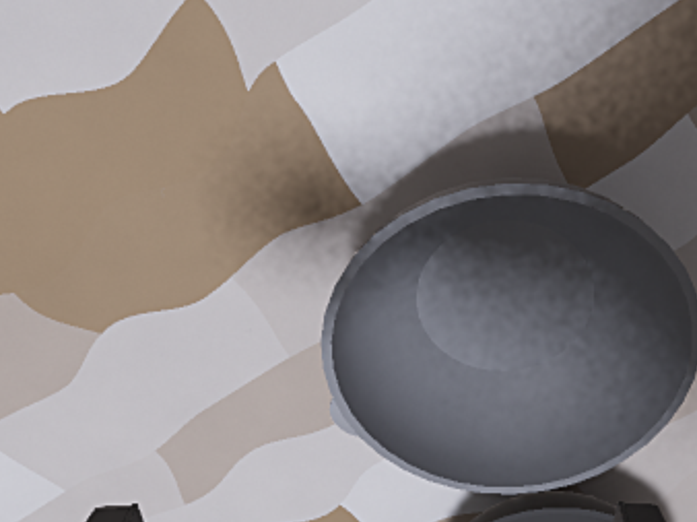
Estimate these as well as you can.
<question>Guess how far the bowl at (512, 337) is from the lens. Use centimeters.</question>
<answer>23.4 cm from the camera.</answer>
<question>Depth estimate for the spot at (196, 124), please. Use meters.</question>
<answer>Depth: 0.218 m.</answer>
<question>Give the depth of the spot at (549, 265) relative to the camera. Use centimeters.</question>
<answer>Maybe 21.9 cm.</answer>
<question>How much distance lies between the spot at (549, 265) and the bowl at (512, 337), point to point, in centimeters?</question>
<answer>Estimated: 3.0 cm.</answer>
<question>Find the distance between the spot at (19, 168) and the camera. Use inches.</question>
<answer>9.2 in.</answer>
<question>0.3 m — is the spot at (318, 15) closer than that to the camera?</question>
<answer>yes</answer>
